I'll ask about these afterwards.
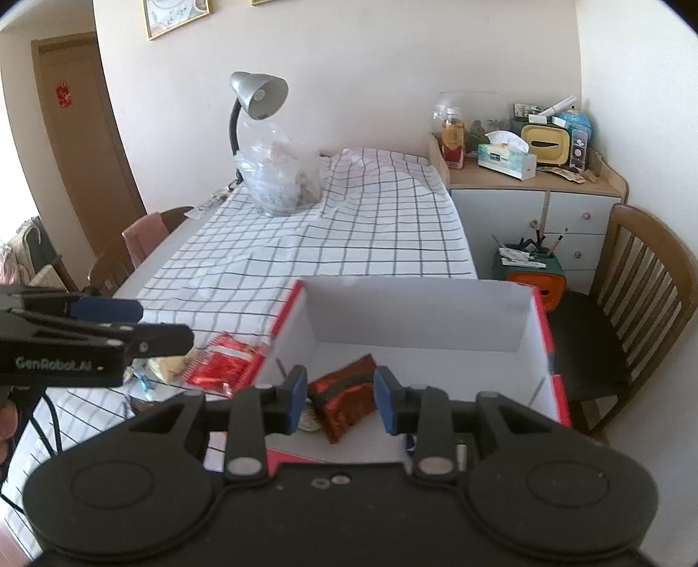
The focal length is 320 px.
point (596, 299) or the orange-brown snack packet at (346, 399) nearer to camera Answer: the orange-brown snack packet at (346, 399)
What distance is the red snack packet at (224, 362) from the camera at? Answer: 16 inches
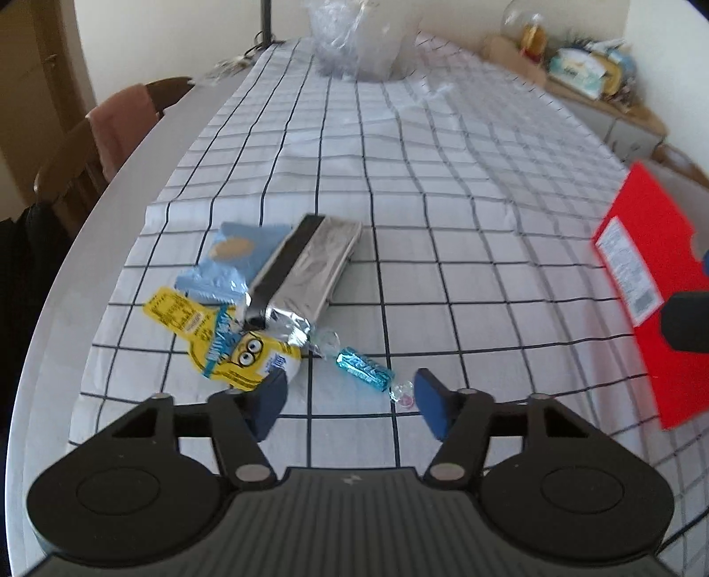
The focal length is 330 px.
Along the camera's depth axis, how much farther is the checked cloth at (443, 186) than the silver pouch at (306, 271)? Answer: 4 inches
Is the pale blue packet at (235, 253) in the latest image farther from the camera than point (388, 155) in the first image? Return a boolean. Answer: false
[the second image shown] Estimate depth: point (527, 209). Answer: 12 inches
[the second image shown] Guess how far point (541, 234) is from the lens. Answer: 11 inches
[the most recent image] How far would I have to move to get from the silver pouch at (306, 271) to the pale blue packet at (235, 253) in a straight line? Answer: 2 inches
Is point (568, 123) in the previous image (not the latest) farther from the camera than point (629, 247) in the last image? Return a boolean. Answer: true
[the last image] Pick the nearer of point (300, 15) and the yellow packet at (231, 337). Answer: the yellow packet at (231, 337)
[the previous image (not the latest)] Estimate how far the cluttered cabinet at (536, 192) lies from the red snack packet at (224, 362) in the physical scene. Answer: 33 inches
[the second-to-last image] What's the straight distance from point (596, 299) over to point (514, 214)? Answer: 17 inches
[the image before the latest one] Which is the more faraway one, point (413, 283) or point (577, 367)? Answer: point (577, 367)
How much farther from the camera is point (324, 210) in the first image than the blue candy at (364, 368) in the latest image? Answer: 24 inches
